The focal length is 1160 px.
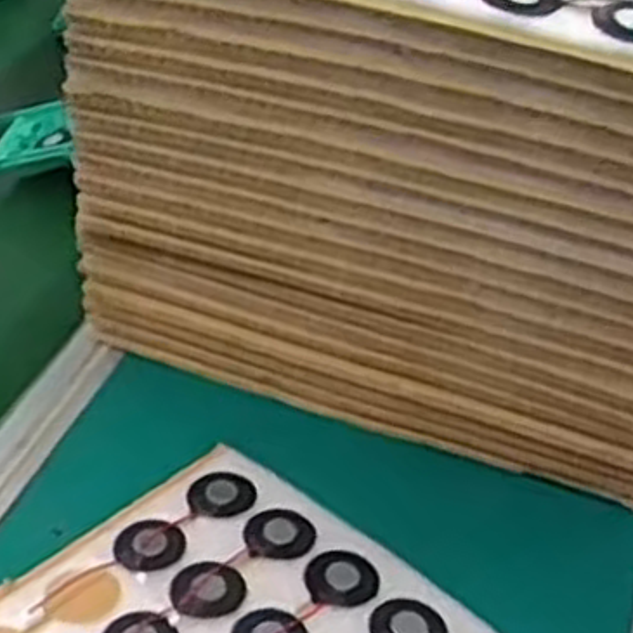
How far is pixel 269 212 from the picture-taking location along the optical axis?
0.565 meters

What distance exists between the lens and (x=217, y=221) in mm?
581

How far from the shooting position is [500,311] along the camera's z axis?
553mm

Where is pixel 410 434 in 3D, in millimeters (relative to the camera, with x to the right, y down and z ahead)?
(50, 63, 628)

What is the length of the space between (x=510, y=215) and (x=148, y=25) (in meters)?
0.186

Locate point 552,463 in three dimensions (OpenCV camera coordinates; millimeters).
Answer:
(119, 74, 600)

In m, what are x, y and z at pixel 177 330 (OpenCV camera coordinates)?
(-0.078, 0.008, 0.652)

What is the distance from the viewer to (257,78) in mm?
524

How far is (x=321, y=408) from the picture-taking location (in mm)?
643

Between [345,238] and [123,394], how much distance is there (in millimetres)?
170

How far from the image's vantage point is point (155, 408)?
2.123 feet

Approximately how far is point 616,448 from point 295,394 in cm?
17.3

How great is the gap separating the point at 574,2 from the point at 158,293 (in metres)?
0.275

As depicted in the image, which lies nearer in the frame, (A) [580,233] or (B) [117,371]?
(A) [580,233]

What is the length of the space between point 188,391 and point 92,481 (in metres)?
0.082

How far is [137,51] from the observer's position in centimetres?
53.6

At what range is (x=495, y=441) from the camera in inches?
23.87

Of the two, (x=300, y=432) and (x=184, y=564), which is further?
(x=300, y=432)

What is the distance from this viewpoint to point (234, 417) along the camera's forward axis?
653mm

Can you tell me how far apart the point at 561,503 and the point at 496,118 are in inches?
8.77

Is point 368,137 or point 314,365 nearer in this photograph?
point 368,137
